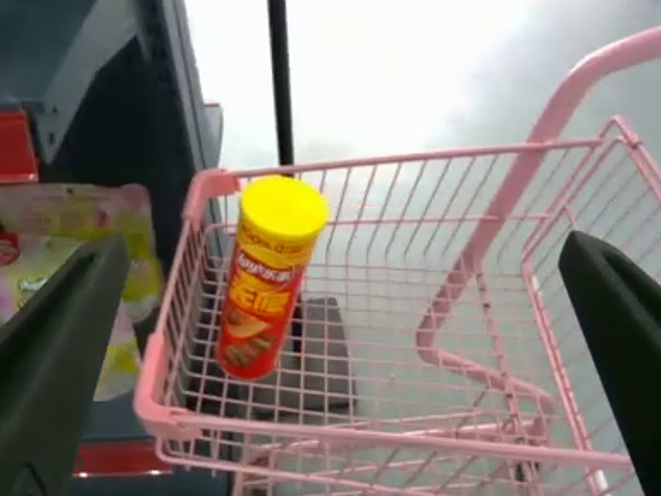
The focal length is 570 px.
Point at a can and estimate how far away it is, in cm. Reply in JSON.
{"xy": [264, 279], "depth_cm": 45.9}
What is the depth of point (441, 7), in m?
2.49
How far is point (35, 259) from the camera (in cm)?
58.4
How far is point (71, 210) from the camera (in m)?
0.64
